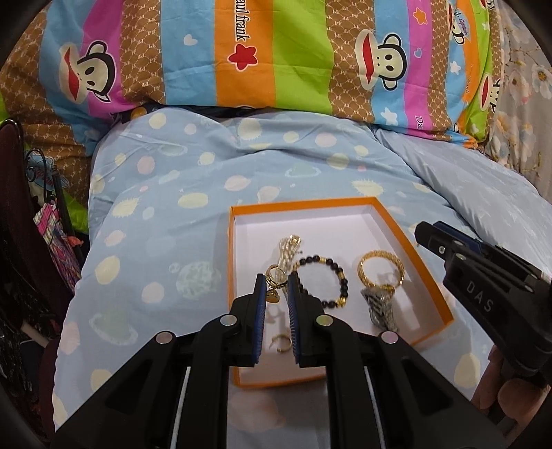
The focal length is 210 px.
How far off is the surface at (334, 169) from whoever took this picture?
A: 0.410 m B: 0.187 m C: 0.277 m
A
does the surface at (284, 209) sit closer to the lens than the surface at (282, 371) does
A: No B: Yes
A
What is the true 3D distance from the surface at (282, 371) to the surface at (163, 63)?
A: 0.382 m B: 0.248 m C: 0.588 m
C
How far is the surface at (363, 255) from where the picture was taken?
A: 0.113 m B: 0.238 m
B
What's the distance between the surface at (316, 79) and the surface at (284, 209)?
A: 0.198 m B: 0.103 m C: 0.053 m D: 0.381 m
D
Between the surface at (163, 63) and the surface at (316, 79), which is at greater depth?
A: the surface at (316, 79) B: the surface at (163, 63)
A
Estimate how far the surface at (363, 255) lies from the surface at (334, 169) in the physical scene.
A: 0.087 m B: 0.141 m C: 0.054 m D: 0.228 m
D
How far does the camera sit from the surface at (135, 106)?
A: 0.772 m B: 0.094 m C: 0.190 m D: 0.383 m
D
